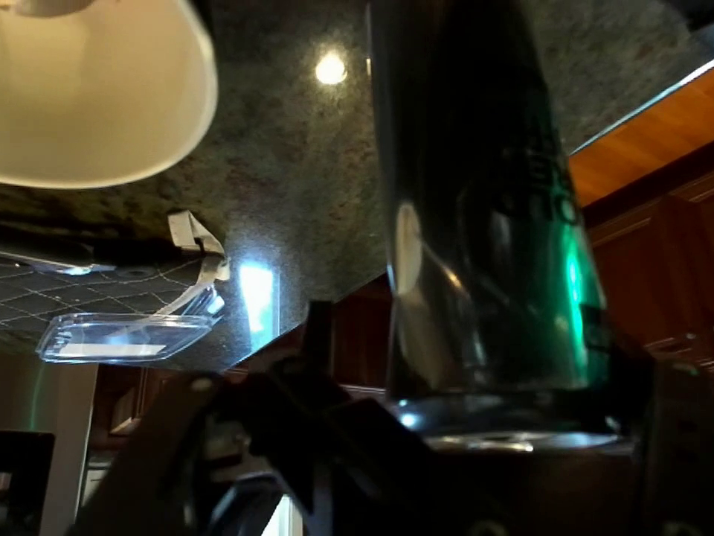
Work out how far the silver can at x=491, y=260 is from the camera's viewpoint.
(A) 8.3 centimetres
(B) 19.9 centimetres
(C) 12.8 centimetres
(C) 12.8 centimetres
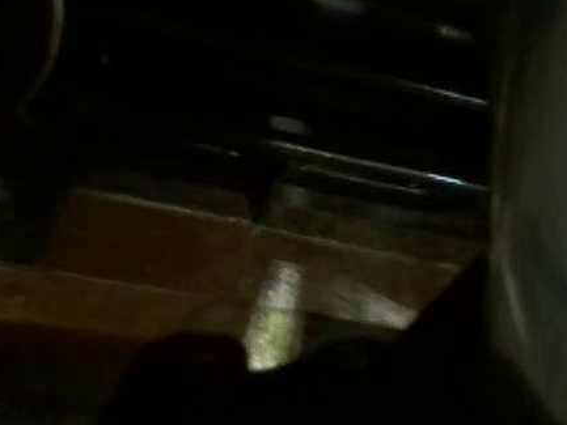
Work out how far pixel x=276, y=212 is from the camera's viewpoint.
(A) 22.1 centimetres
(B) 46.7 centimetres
(B) 46.7 centimetres
